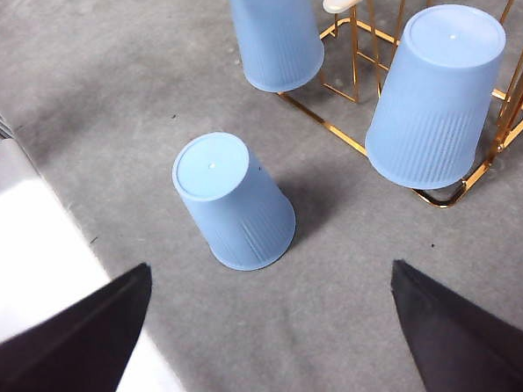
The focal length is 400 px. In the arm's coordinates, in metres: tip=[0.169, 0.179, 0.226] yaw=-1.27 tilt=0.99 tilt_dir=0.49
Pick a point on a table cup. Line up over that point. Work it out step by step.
Table cup: pixel (233, 202)
Going straight down, the gripper lands at: (345, 375)
Error right in the image ≈ -0.053 m
Error up in the image ≈ 0.091 m
Image right, in the arm's axes = (cos(yaw), sin(yaw)) = (cos(-1.27), sin(-1.27)) = (0.296, -0.955)
Image up, in the arm's axes = (-sin(yaw), cos(yaw)) = (0.955, 0.296)
Move = error right × image right + error up × image up = -0.053 × (0.296, -0.955) + 0.091 × (0.955, 0.296) = (0.071, 0.078) m
Target = tip + move = (0.169, 0.179) + (0.071, 0.078) = (0.240, 0.257) m
Distance to move = √(0.071² + 0.078²) = 0.105 m
Already lined up (within 0.02 m)? 0.105 ≥ 0.02, so no
